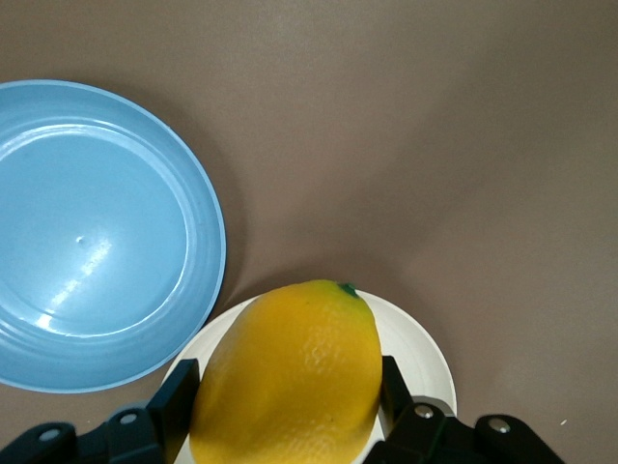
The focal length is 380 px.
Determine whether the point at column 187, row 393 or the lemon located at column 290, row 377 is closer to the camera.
The lemon located at column 290, row 377

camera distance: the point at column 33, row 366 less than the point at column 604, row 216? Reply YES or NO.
YES

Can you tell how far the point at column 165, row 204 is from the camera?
256 mm

